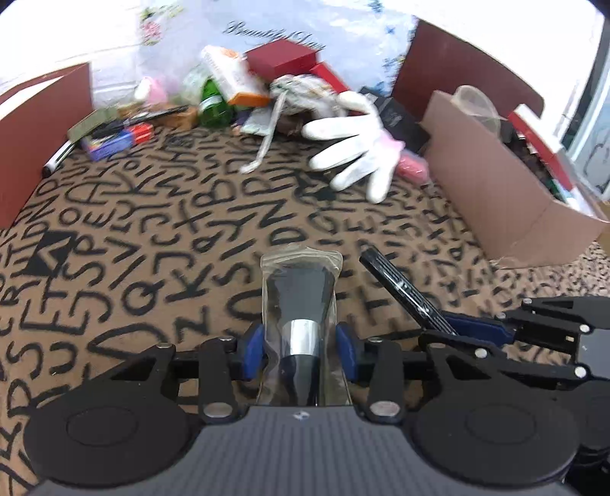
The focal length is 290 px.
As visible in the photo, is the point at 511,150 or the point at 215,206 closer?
the point at 215,206

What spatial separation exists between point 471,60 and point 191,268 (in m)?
0.660

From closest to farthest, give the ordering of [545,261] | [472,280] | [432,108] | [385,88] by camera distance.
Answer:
1. [472,280]
2. [545,261]
3. [432,108]
4. [385,88]

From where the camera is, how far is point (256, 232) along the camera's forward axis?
244 millimetres

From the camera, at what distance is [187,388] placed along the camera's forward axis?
0.143m

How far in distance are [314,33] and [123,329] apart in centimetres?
50.3

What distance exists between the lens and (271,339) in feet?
0.459

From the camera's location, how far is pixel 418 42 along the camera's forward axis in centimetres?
39.4

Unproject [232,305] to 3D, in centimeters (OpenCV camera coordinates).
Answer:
(-4.7, 3.2, 19.2)

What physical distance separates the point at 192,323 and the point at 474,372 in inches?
6.47

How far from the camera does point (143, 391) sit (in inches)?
2.44

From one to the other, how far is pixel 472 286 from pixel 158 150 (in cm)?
39.0

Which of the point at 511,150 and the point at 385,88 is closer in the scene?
the point at 511,150

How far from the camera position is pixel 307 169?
322mm

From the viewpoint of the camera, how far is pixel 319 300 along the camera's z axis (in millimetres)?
153

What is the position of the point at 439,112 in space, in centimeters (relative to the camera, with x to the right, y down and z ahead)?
(21.1, -22.2, 35.5)

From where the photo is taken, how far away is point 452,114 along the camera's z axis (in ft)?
1.069

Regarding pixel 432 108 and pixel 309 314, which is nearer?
pixel 309 314

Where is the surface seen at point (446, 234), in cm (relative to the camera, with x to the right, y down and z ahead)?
(16.8, -2.9, 29.7)

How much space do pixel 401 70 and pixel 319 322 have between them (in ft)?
1.747

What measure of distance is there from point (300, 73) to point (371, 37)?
0.220 meters

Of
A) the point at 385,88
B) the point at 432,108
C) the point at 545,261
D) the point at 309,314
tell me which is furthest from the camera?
the point at 385,88

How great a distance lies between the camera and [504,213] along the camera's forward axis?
26.2 centimetres
